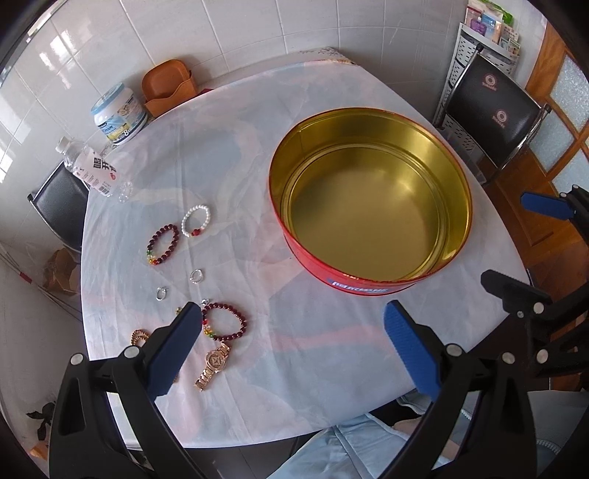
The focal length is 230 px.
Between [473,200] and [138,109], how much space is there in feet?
2.700

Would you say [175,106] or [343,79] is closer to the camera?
[343,79]

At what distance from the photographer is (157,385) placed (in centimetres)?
6.1

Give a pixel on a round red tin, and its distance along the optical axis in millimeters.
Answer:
(363, 285), 219 millimeters

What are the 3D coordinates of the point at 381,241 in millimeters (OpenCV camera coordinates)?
(124, -1, 297)

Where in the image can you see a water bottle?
(92, 171)

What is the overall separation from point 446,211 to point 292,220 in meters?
0.245

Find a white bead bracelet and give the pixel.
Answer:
[195, 221]

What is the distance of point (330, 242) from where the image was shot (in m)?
0.307

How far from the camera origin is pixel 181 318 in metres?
0.090

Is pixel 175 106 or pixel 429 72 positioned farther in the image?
pixel 429 72

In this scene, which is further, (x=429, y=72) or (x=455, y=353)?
(x=429, y=72)

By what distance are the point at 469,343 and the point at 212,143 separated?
0.582 meters

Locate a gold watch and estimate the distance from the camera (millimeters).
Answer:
(213,364), 261 millimeters

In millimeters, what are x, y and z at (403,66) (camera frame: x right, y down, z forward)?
(491, -768, 678)

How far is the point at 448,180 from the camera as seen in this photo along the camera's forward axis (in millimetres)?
274

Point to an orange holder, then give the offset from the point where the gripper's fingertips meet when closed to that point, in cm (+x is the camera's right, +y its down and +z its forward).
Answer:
[168, 86], offset (-36.2, -48.7, 33.9)

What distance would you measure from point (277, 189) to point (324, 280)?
0.449 feet

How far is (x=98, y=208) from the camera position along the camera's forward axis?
1.373 ft

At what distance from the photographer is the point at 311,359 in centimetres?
25.8

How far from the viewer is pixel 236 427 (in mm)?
229

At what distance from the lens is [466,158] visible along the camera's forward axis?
652 millimetres

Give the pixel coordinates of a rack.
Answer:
[479,41]
